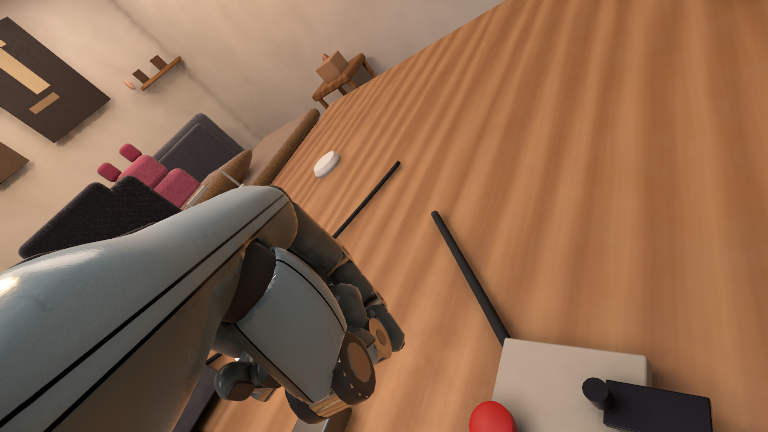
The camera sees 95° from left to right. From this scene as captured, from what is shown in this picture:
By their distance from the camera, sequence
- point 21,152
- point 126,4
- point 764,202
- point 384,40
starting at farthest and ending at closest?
point 126,4 > point 21,152 > point 384,40 > point 764,202

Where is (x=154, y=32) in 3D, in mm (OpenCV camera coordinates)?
(-2169, -1734, 3334)

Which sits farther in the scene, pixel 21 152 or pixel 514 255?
pixel 21 152

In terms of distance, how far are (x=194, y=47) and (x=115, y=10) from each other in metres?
0.77

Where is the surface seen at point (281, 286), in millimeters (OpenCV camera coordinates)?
(-30, 20, 102)

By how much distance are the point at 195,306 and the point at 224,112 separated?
426.8cm

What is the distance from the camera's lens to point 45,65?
2.80 meters

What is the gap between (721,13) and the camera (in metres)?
0.46

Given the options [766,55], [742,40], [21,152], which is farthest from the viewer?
[21,152]

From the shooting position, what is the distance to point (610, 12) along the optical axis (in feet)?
2.04

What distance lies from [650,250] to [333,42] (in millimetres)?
2758

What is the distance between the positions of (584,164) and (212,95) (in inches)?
161.30

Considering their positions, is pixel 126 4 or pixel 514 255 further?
pixel 126 4

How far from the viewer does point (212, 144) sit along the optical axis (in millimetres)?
3328

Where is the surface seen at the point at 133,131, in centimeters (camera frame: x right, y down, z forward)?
(-228.2, -77.0, 321.4)

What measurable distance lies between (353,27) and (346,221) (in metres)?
2.22

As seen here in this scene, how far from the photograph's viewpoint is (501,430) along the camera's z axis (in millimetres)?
262

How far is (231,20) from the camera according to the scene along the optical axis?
2.86 m

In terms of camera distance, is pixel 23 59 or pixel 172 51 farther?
pixel 172 51

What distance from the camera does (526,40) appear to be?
2.500ft

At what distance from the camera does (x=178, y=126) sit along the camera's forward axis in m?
3.48

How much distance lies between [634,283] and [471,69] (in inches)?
26.64

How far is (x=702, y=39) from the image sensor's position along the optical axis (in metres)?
0.45
